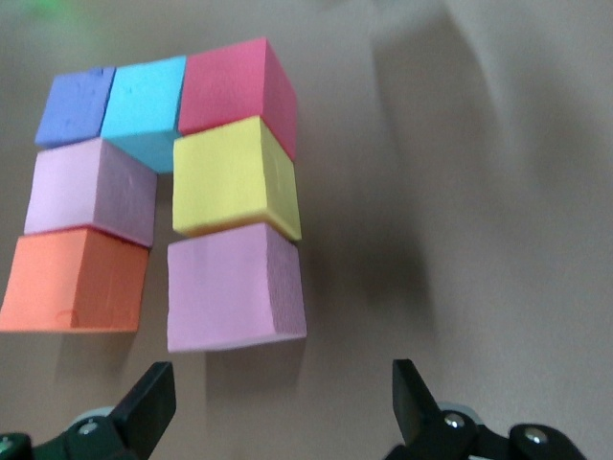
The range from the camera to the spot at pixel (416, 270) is 228 mm.
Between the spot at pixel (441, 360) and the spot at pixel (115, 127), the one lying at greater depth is the spot at pixel (115, 127).
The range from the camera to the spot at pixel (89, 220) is 237 mm.
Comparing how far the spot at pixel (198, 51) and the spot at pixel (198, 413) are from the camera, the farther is the spot at pixel (198, 51).
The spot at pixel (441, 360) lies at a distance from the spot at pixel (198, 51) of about 326 mm.
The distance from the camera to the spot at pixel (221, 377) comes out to 243 mm.
